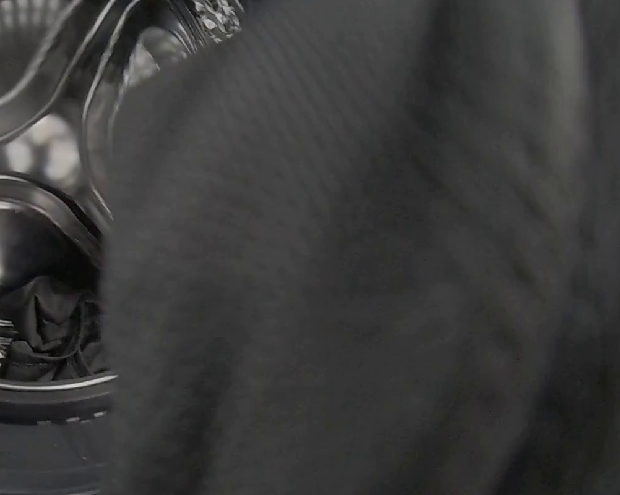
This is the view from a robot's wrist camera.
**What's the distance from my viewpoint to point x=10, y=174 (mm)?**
240 millimeters.

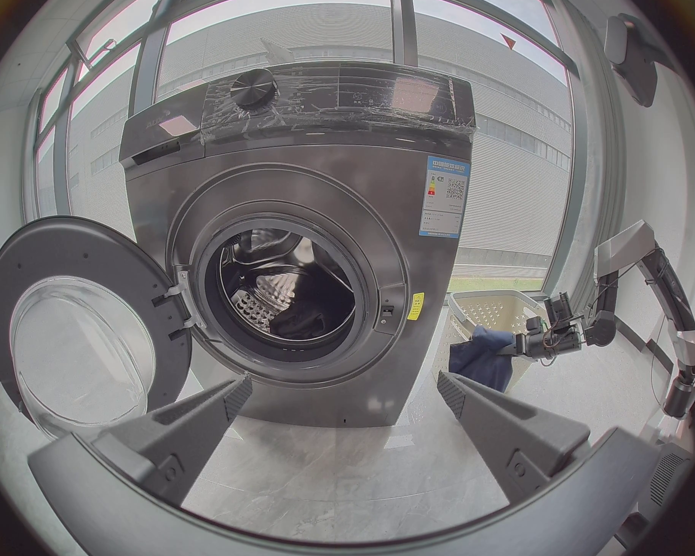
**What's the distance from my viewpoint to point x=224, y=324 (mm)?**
365 millimeters.

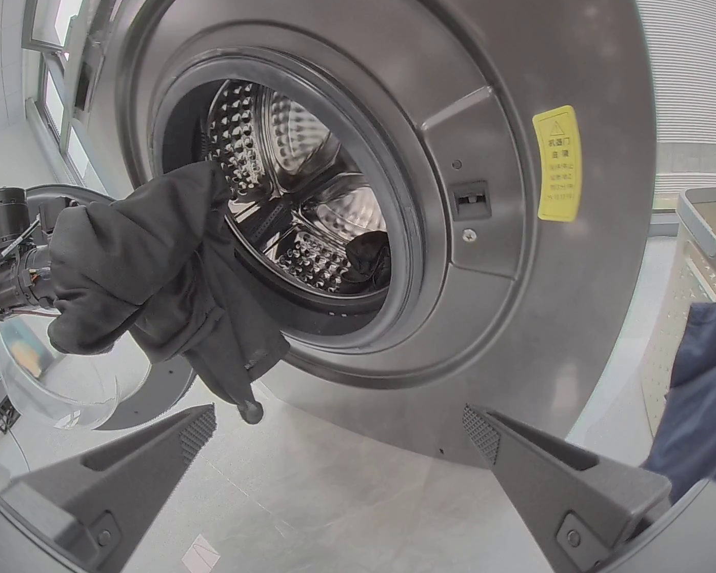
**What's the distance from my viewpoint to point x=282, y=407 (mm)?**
626 millimeters.

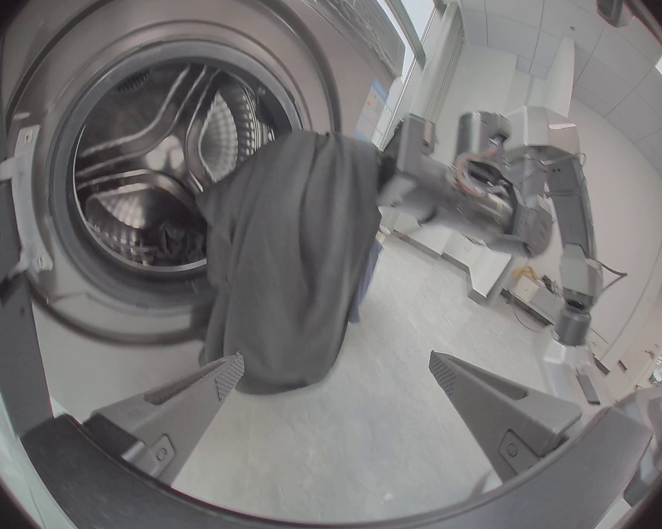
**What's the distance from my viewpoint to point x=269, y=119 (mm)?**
228 millimeters.

